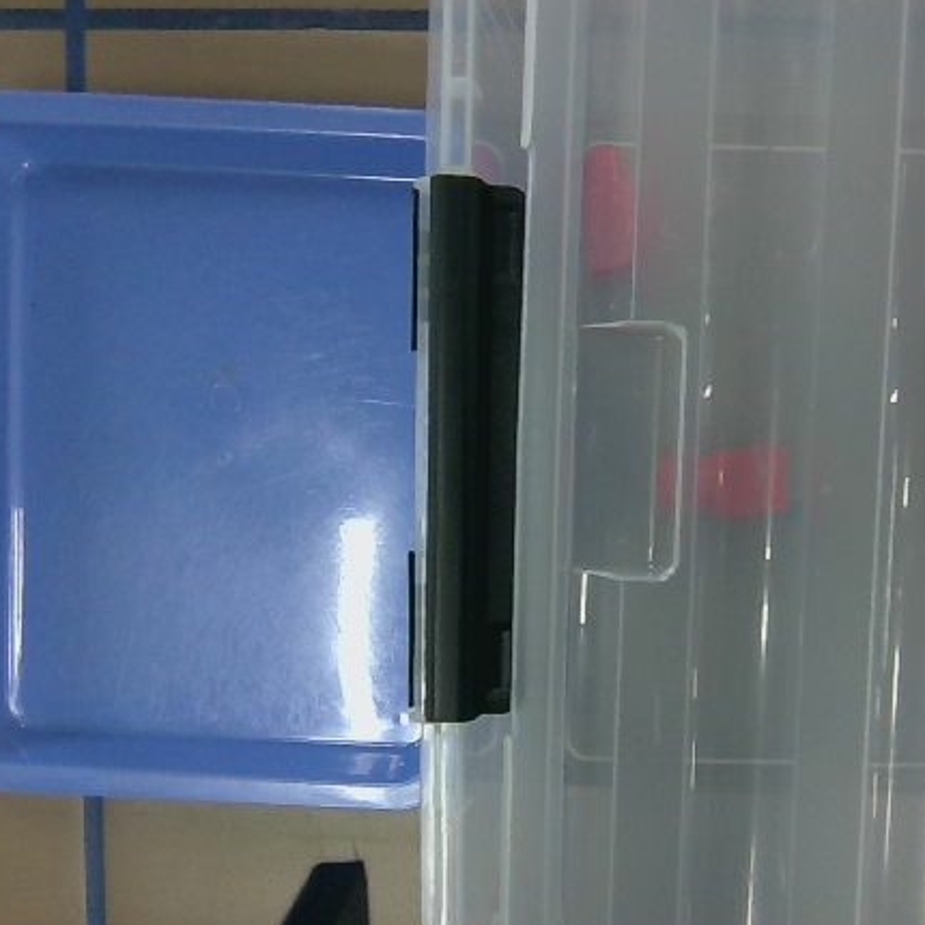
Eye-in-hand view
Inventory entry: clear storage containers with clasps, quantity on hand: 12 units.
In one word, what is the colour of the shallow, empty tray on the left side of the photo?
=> Blue
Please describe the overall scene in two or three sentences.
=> A translucent plastic container with a dark clasp occupies the right side of the view, and blurred objects can be seen through its plastic. To its left is a shallow plastic tray with nothing in it. Both rest above a tan surface marked with dark blue lines.
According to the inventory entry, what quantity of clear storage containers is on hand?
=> 12 units
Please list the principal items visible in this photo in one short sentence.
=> A blue tray, a clear plastic container with a black latch, and red objects seen through the clear plastic are visible.
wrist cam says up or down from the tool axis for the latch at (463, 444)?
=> Up.
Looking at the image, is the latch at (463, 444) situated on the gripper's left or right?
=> Left.
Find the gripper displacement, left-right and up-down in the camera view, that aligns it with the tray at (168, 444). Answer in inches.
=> 8.9 inches left and 2.2 inches up.
